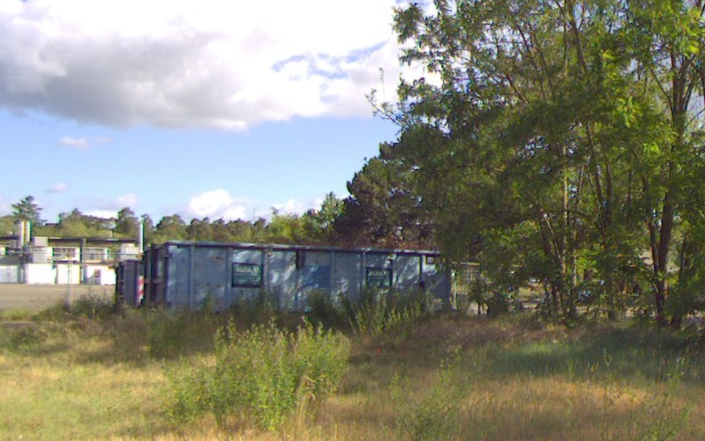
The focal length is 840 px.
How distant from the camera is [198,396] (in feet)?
25.7

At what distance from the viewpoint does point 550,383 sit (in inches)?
390

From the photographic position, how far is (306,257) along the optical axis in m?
18.8

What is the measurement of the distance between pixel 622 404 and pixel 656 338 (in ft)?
13.3

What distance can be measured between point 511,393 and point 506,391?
0.23 feet

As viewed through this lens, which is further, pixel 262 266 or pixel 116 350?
pixel 262 266

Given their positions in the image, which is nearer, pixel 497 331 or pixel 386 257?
pixel 497 331

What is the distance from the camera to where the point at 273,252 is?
18573 mm

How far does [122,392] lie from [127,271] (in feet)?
49.0

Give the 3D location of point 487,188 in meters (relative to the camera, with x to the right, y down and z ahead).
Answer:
(2.30, -0.54, 14.09)

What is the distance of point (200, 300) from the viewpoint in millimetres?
16295

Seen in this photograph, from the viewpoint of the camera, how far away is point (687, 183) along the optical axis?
1146 cm

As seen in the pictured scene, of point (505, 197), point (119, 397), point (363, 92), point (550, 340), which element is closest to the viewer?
point (119, 397)

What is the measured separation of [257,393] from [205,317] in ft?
29.5

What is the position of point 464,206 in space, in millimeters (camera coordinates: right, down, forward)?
(2094, -253, 15494)

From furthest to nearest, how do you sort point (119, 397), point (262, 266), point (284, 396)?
1. point (262, 266)
2. point (119, 397)
3. point (284, 396)

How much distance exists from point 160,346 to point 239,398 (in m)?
5.55

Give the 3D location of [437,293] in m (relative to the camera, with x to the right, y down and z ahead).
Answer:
(2.04, 1.69, 20.00)

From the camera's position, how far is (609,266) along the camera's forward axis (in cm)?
1352

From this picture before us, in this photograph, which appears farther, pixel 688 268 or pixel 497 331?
pixel 497 331

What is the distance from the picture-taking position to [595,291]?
15.0m

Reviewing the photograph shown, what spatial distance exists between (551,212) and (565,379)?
6582 mm

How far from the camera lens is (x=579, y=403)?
875cm
